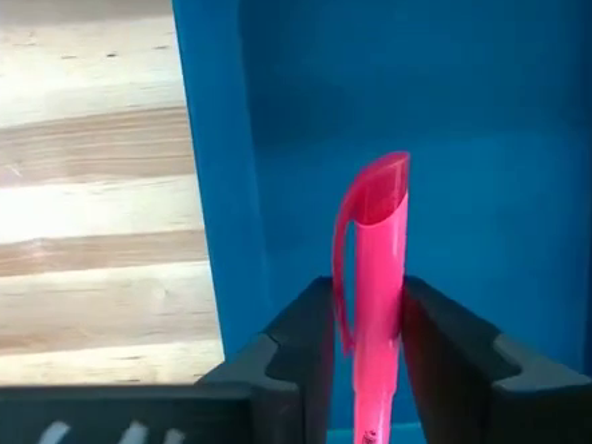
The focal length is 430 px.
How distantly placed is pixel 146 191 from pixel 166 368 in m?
0.096

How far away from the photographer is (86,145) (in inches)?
8.47

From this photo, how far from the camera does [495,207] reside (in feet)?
0.698

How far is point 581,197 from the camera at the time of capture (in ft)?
0.687

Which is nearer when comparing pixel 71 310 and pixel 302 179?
pixel 302 179

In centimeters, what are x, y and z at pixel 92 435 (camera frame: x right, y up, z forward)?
(-1.7, -1.7, 3.7)

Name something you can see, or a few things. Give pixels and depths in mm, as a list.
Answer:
- pink pen (373, 280): 96 mm

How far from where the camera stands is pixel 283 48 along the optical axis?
19.9 cm

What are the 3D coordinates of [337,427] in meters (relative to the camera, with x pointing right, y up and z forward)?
(0.024, -0.116, 0.243)

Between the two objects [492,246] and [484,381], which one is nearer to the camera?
[484,381]

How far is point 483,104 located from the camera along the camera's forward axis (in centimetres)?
20.2

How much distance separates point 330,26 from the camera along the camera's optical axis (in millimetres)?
196

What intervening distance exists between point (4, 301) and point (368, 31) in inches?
8.92

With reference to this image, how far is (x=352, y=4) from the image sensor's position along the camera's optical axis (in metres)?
0.194

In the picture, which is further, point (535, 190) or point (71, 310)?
point (71, 310)

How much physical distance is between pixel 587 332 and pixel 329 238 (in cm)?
15.2

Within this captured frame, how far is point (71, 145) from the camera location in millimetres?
215

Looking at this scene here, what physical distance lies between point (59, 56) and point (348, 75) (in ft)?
0.438
